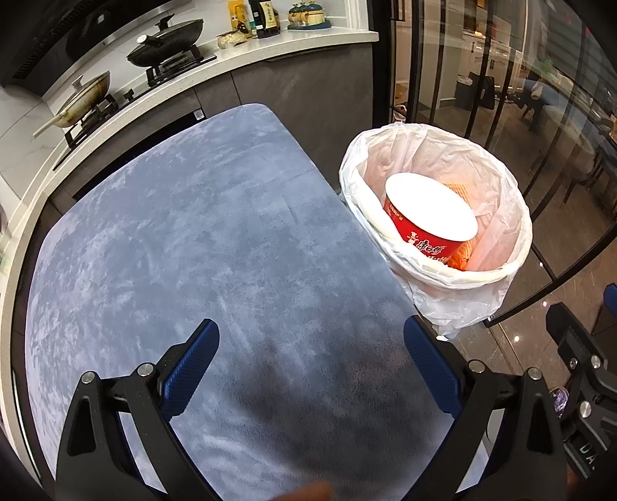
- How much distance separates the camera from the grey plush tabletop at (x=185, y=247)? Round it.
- Approximately 0.23 metres
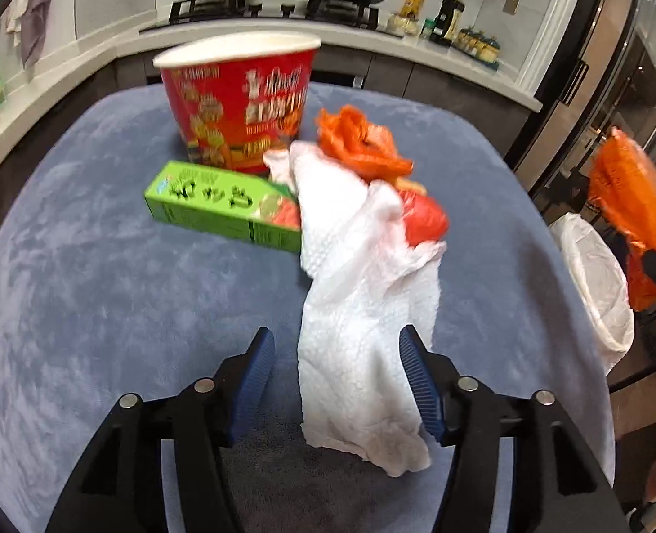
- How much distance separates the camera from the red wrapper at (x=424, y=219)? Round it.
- Approximately 0.17 metres
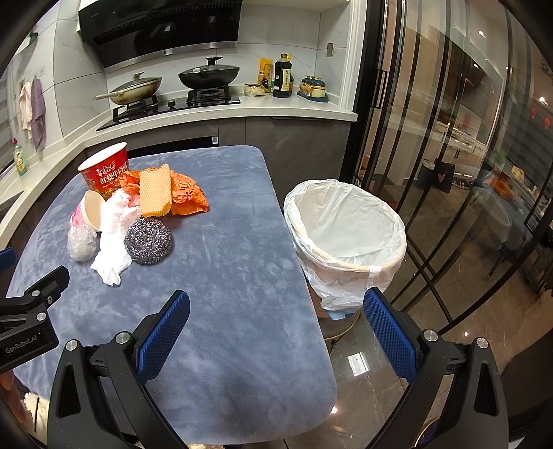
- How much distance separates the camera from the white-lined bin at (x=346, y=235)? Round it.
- Approximately 0.56 metres
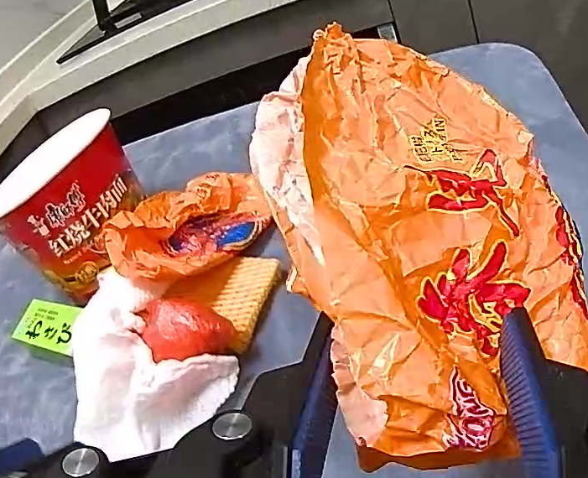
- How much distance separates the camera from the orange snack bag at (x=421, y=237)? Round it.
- Approximately 0.11 metres
